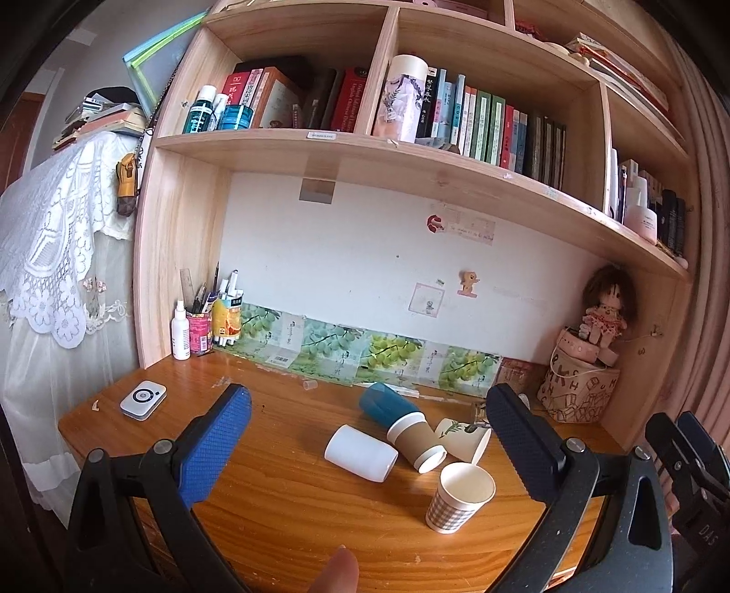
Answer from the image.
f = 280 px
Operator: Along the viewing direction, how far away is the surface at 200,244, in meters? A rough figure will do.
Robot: 0.57 m
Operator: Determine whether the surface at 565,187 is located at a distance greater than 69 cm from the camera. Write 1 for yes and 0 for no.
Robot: 0
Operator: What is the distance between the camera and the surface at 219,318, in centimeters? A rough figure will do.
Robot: 60 cm
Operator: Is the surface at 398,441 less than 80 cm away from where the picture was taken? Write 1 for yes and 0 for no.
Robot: 1
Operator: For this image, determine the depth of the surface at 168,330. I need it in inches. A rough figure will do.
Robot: 20 in
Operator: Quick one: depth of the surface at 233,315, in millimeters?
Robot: 620 mm
